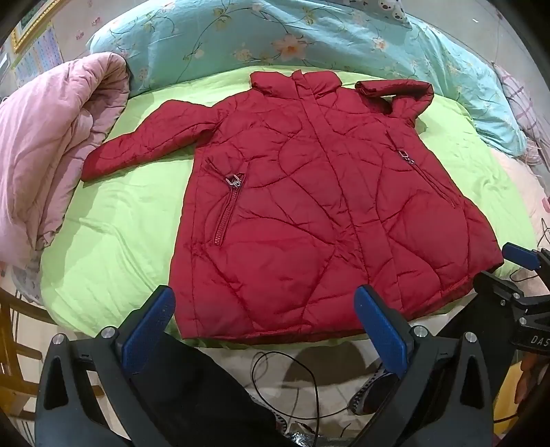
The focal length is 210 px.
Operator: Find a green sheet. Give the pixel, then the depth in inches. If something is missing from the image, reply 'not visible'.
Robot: (130,220), 14.3 inches
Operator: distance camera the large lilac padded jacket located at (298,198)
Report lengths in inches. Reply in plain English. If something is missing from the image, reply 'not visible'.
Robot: not visible
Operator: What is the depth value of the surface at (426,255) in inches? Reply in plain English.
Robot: The range from the camera to the surface at (426,255) is 8.6 inches.
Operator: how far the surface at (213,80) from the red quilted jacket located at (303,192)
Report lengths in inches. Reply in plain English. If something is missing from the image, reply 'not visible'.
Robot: The vector from the surface at (213,80) to the red quilted jacket located at (303,192) has a length of 21.1 inches.
